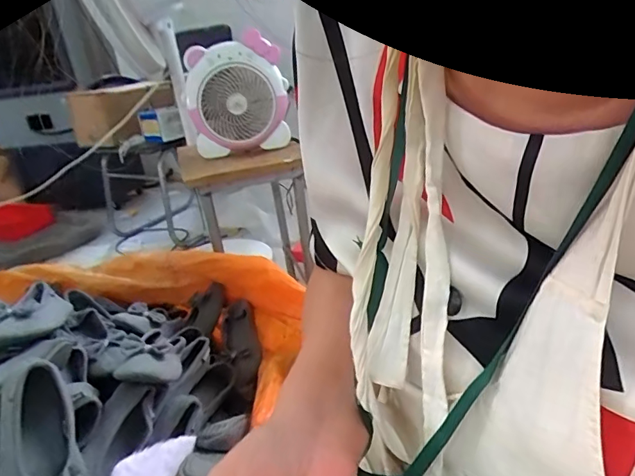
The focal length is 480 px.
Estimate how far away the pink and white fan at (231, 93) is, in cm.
116.6
